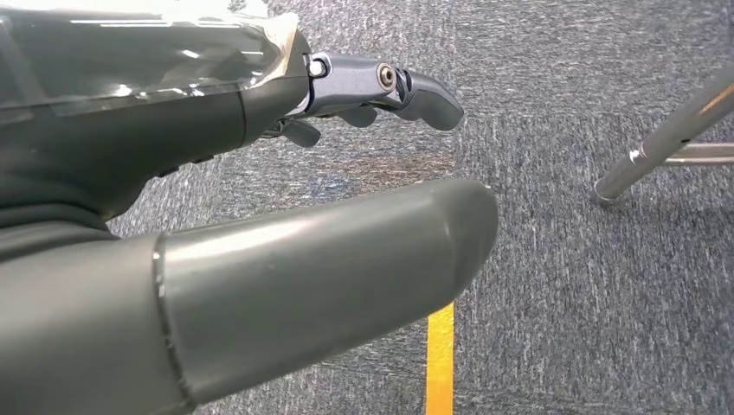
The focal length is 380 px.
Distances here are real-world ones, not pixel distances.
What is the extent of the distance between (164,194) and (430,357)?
0.469 metres

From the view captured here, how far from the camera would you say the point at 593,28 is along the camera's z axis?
0.569 m

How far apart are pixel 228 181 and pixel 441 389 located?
426mm

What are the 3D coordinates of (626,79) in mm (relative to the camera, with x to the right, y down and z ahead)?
(379, -192, 544)

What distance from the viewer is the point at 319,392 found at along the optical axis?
19.01 inches

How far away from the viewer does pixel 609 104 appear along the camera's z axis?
53.7 centimetres

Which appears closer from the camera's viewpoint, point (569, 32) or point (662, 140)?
point (662, 140)

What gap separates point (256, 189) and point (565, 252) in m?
0.446

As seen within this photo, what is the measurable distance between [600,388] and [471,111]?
15.80 inches

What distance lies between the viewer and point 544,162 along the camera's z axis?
525mm

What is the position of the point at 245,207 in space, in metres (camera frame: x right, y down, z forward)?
(-0.183, -0.005, 0.564)

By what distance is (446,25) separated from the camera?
0.602 m

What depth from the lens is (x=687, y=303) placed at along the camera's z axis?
1.527ft

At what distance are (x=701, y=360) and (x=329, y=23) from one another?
708 millimetres

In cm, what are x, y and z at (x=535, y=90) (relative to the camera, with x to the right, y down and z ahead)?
(24.9, -17.8, 55.4)

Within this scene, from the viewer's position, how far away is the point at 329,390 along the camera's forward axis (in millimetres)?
482

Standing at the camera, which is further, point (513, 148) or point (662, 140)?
point (513, 148)

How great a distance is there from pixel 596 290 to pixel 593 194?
12.9cm

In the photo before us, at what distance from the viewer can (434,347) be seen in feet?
1.581

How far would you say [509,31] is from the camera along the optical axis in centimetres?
58.4
